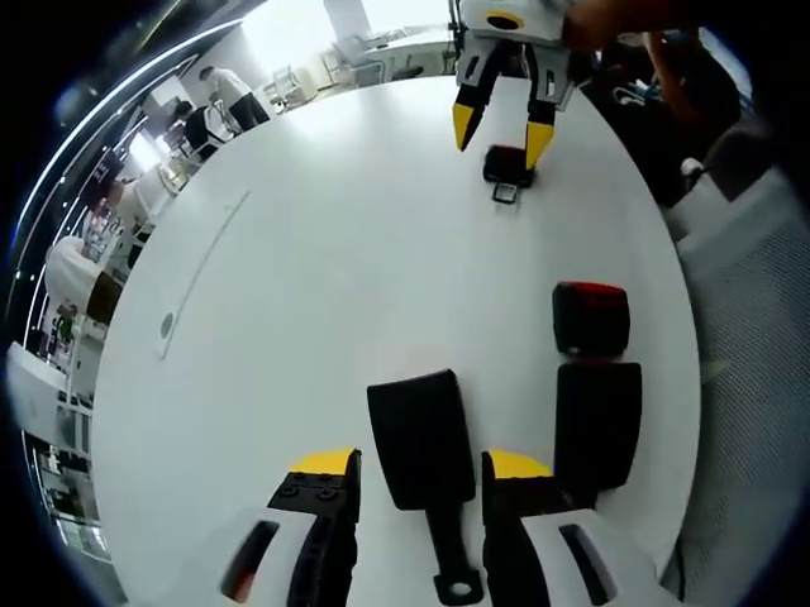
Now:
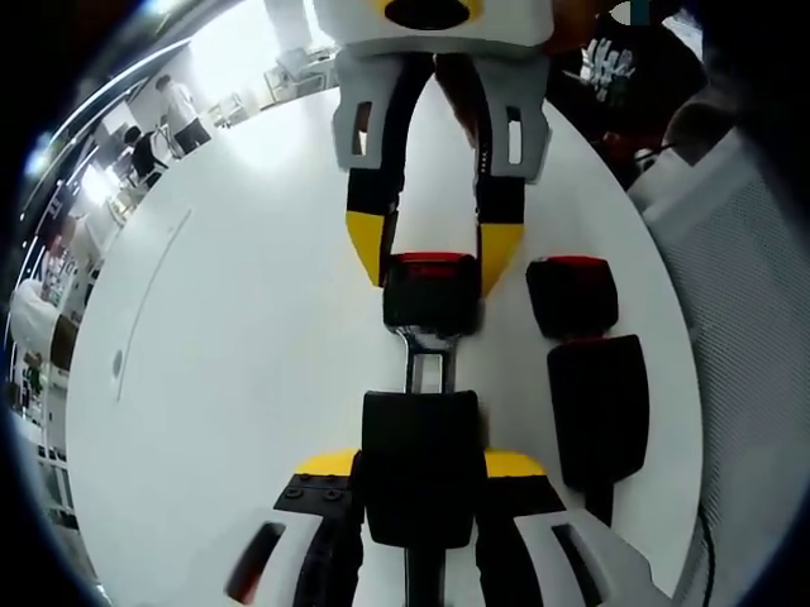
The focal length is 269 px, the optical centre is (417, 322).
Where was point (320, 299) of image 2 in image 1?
[370, 290]
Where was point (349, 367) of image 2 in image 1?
[389, 353]
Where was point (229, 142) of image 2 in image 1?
[287, 122]
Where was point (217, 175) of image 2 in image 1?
[275, 155]
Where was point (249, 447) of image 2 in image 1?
[291, 410]
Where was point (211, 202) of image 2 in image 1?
[270, 183]
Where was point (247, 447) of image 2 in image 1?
[288, 410]
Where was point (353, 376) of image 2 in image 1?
[391, 361]
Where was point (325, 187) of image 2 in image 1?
[380, 178]
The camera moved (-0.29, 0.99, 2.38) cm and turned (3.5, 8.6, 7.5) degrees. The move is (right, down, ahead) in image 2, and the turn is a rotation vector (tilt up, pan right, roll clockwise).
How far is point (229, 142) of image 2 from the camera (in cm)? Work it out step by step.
In image 1: (287, 122)
Lens distortion: too large to triangulate
Estimated depth ≈ 34.4 cm
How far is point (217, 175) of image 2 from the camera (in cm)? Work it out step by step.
In image 1: (275, 155)
Lens distortion: too large to triangulate
Estimated depth ≈ 27.9 cm
